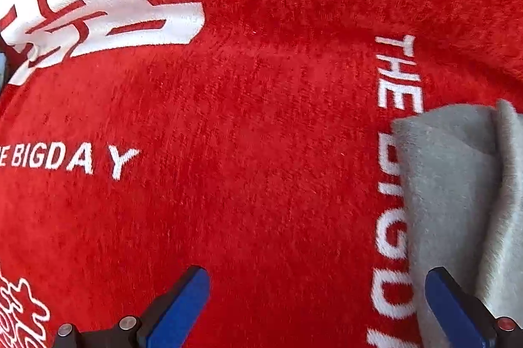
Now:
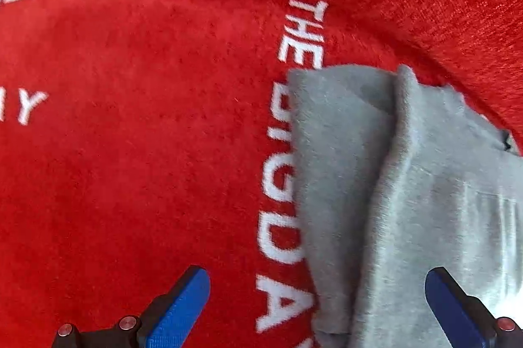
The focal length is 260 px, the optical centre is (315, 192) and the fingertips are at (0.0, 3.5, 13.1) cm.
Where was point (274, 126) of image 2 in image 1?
[384, 181]
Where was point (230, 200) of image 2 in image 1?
[342, 258]
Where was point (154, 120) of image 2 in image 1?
[257, 177]
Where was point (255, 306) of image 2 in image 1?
out of view
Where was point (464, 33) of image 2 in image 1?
out of view
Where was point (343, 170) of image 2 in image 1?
[454, 224]
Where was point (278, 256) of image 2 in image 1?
[389, 312]
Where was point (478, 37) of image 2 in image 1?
out of view
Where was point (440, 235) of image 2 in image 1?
out of view
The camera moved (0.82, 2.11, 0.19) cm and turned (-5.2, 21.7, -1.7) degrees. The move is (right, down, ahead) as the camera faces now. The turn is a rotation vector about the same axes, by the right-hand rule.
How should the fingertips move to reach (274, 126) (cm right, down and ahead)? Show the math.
Match in image 1: (384, 181)
Lens distortion: small
With the camera's turn undone = (384, 181) rotated by (5.2, -21.7, 1.7) degrees = (285, 158)
Parallax in y = 158 - 126 = 32 px
Pixels from centre = 158 - 192 = -34 px
Depth = (focal length · move down - pixels from centre · move ahead) / parallax = (260 · 2.11 - (-34) · 0.19) / 32 = (548.6 - (-6.46)) / 32 = 555.06 / 32 = 17.3 cm
Right of the camera = (x - centre x) · depth / focal length = (274 - 315) · 17.3 / 260 = -2.7 cm
Down from the camera = (y - centre y) · depth / focal length = (126 - 192) · 17.3 / 260 = -4.4 cm
Offset = (right, down, depth) - fingertips = (-2.7, -4.4, 17.3) - (0.0, 3.5, 13.1) = (-2.7, -7.9, 4.2) cm
Is that point where the fingertips would close? no
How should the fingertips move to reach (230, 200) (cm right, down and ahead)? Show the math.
Match in image 1: (342, 258)
Lens distortion: too large to triangulate
Depth by eye ≈ 14.7 cm
Right of the camera ≈ -5.0 cm
Down from the camera ≈ 0.4 cm
Offset = (right, down, depth) - fingertips = (-5.0, 0.4, 14.7) - (0.0, 3.5, 13.1) = (-5.0, -3.1, 1.6) cm
Is that point where the fingertips would close? no
